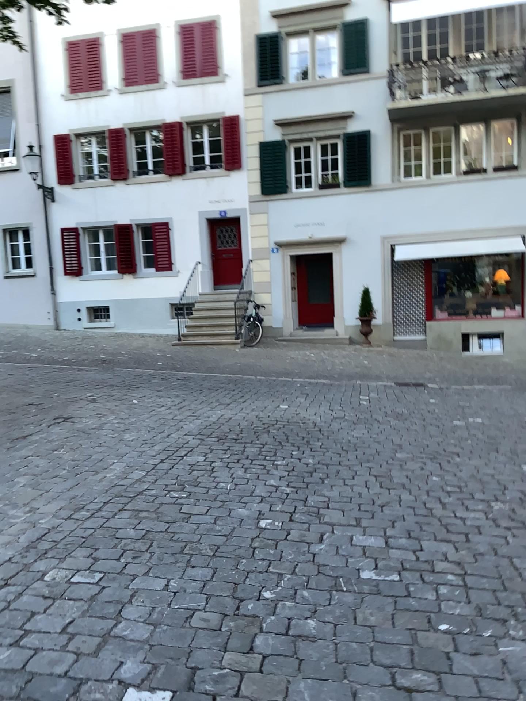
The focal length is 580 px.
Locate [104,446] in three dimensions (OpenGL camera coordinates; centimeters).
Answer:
(-133, -88, -495)

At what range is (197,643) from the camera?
2.20 m

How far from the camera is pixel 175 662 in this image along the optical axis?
208 cm

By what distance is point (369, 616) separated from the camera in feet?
7.82

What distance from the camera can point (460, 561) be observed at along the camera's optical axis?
2.88m

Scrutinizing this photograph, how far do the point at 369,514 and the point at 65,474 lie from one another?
219 cm

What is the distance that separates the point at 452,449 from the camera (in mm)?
4977

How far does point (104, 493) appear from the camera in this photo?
3838mm

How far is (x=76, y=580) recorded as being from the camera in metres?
2.67

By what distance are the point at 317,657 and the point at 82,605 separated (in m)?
1.02

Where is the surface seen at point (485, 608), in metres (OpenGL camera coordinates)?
(0.94, -1.12, -2.46)

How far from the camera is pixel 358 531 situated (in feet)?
10.7

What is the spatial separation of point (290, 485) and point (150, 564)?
1.44 m

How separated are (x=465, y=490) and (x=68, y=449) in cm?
312

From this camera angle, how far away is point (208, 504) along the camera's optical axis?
3.67 m

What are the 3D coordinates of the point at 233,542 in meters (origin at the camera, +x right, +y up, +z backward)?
(-0.15, -1.06, -3.10)
